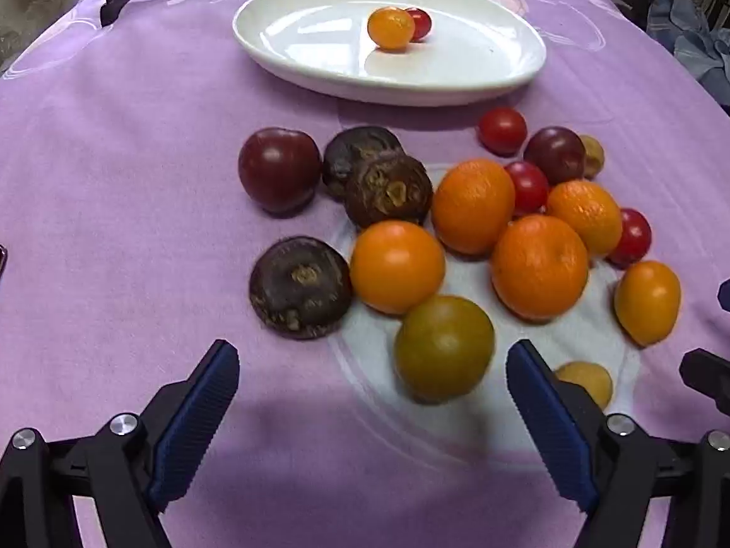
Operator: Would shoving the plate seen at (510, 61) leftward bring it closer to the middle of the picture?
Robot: yes
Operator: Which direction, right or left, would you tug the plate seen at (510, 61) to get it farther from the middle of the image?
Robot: right
